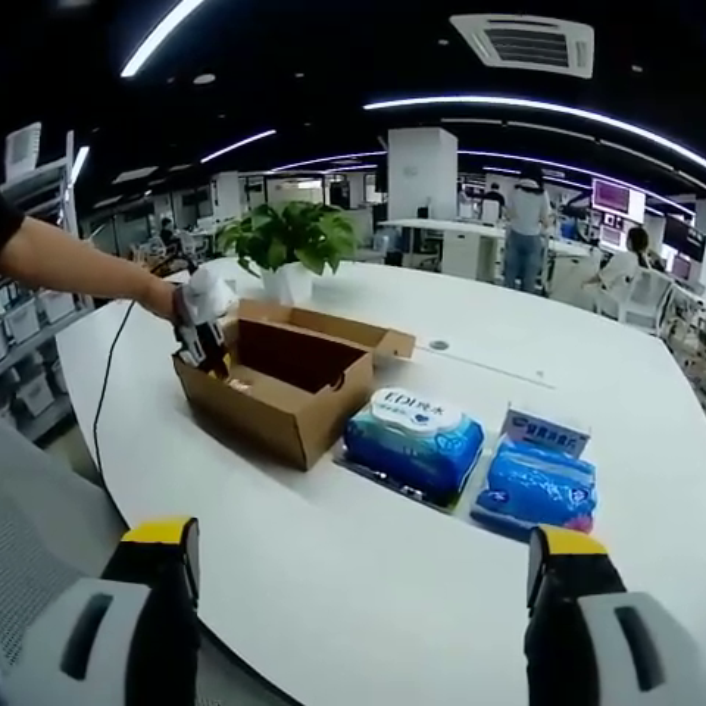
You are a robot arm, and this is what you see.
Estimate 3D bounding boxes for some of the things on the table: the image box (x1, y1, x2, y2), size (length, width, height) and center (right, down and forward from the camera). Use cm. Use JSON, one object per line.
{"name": "blue tissue pack", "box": [471, 437, 597, 538], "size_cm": [12.8, 7.5, 6.1], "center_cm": [19.2, 14.5, 25.5]}
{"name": "blue tissue pack", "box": [343, 388, 484, 504], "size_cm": [14.6, 7.9, 6.9], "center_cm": [6.7, 10.2, 33.5]}

